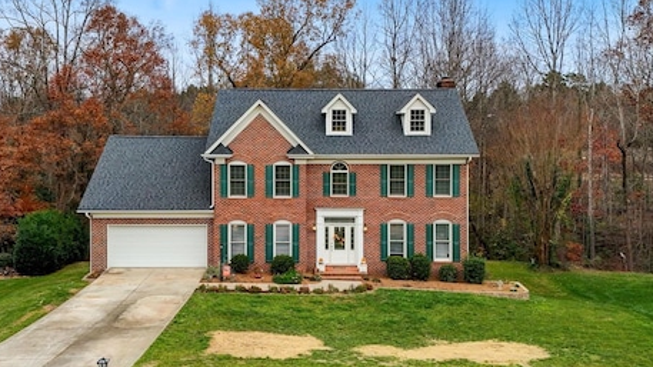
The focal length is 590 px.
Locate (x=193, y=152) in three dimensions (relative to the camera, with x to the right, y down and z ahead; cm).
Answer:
(-622, -147, 2713)

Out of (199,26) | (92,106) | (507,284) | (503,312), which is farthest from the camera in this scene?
(199,26)

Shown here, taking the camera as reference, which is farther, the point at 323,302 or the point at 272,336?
the point at 323,302

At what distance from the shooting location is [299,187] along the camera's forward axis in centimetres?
2421

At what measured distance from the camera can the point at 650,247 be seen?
1413 inches

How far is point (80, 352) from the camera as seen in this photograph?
13697 millimetres

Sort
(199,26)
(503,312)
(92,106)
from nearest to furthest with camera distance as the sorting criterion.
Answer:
(503,312) < (92,106) < (199,26)

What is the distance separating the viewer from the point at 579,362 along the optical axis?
14.5 m

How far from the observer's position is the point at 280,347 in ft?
48.1

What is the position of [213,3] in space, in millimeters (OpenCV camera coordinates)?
(-8047, -12789, 41687)

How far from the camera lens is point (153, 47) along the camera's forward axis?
3636 cm

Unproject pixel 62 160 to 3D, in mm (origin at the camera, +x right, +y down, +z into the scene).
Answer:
(-15464, -1350, 33414)

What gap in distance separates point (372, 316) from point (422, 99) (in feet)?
35.7

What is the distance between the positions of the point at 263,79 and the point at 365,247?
18.7m

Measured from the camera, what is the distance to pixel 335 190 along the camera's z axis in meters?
25.1

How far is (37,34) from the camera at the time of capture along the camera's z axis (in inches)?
1448

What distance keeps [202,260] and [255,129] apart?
6.07 metres

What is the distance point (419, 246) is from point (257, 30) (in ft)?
70.5

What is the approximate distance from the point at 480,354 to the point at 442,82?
16603 mm

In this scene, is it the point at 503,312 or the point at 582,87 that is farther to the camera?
the point at 582,87

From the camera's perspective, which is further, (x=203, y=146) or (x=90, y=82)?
(x=90, y=82)

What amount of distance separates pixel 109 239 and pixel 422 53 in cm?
2510

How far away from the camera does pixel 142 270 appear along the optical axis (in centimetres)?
2398
